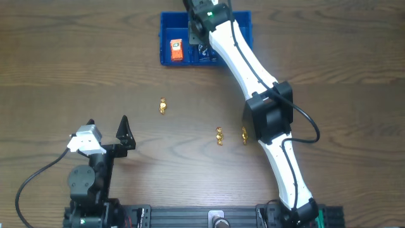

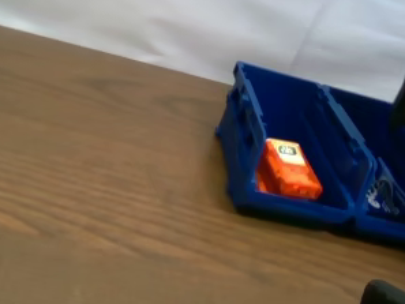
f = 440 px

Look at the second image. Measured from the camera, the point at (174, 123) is 20 inches away.
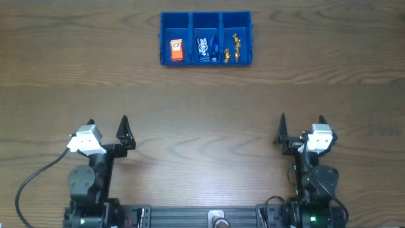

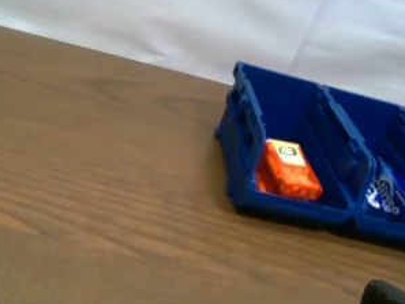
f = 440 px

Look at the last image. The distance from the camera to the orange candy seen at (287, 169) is 16 inches.
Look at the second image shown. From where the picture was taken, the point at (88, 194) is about 14 inches away.
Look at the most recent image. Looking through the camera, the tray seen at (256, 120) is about 15 inches away.
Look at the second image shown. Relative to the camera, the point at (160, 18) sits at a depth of 23 inches.
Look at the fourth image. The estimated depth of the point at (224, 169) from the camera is 18 inches.
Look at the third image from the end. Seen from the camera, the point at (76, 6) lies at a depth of 22 inches.
